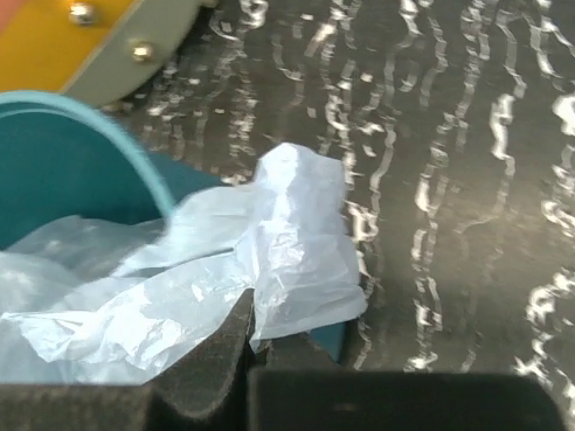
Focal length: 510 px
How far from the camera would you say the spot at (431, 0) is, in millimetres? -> 451 mm.
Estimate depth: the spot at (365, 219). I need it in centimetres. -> 45.3 cm.
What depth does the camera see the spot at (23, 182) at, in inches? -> 12.8 in.
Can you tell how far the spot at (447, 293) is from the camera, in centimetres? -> 41.7 cm.
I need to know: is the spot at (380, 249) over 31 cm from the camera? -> Yes.
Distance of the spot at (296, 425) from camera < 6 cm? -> Yes.
